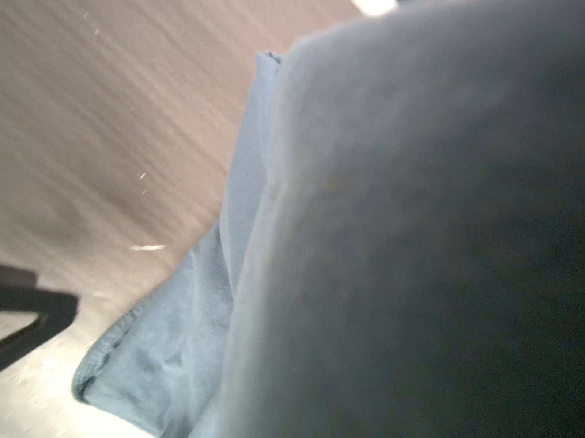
Question: Where along the depth axis is the spot at pixel (182, 43), counting from the camera? Round it. Tell me briefly.
Answer: Looks like 23 cm.

Question: Looking at this photo, what's the depth of the spot at pixel (161, 197)? Round it. Tell me briefly.
Answer: It's about 21 cm away.

Question: Let me know the depth of the spot at pixel (46, 72). Round it. Tell me briefly.
Answer: It's about 20 cm away.

Question: Can you tell how far the spot at pixel (57, 265) is from the camera? Round it. Tell me briefly.
Answer: I'd say 19 cm.

Question: How far does the spot at pixel (161, 197) sit from the spot at pixel (57, 265)? Round it. Tell me briefly.
Answer: ~9 cm

Question: Please estimate how far the spot at pixel (79, 37) lies from the spot at pixel (182, 43). Round it. Tell me briefly.
Answer: Straight line: 8 cm.

